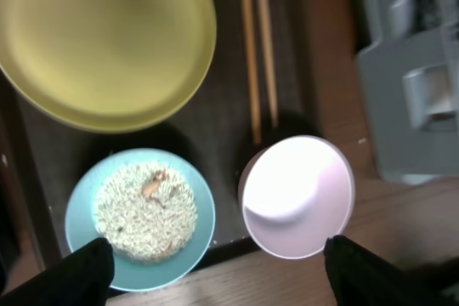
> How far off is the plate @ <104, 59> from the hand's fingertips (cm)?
22.0 cm.
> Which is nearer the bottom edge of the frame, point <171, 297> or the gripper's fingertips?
Point <171, 297>.
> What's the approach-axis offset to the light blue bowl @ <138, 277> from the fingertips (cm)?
9.9 cm.
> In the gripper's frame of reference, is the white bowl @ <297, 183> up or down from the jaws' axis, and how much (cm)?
Down: 9.2 cm.
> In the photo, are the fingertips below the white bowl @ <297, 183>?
Yes.
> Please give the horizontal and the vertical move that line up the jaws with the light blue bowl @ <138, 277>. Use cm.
Left: 6.9 cm, down: 13.4 cm.
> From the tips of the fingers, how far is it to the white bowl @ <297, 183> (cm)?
23.0 cm.
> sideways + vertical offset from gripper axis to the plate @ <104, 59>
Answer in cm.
Left: 10.2 cm, up: 3.9 cm.
